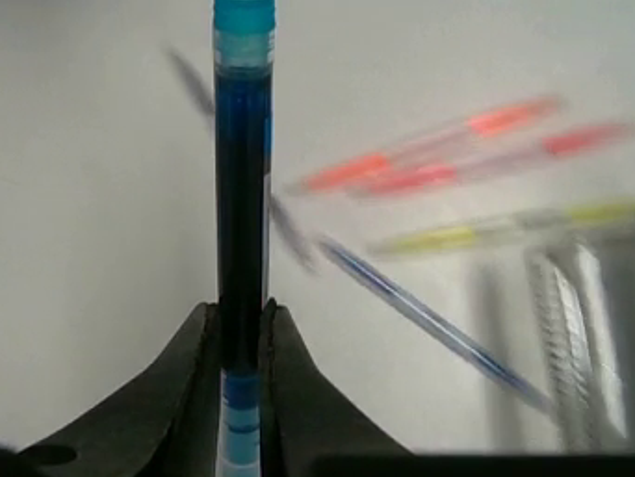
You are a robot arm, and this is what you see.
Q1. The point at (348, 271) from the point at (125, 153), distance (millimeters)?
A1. 143 mm

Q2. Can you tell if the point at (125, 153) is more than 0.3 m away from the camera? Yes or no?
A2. yes

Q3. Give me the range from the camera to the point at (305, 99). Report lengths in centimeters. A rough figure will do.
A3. 40 cm

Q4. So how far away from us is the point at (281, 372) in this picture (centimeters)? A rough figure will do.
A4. 11 cm

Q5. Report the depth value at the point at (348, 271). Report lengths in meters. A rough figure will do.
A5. 0.39 m

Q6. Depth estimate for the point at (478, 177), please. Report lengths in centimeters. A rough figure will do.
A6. 39 cm

